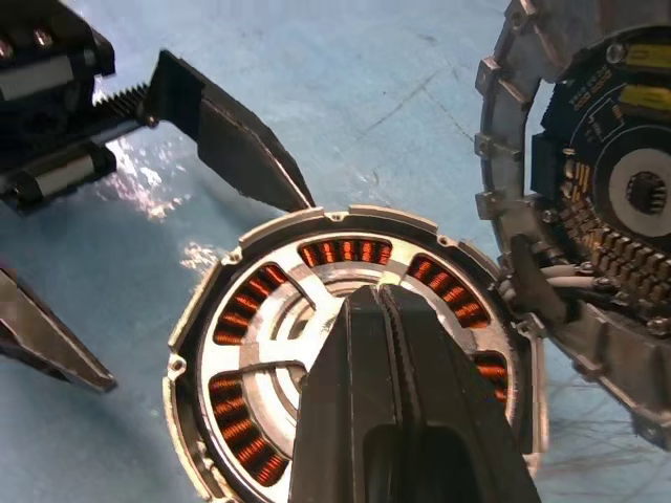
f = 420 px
Out of the spot at pixel (101,306) and the spot at pixel (179,211), the one further from the camera is the spot at pixel (179,211).
Between the spot at pixel (384,92) and the spot at pixel (478,387), the greater distance from the camera belongs to the spot at pixel (384,92).
Seen from the camera, the spot at pixel (275,199) lies further off than the spot at pixel (646,438) by about 0.061 metres.
The distance between the camera and the spot at pixel (415,78) comes out to 0.244 metres.
The vector from the spot at pixel (415,78) to the spot at pixel (179,211) has a length of 0.158 metres.
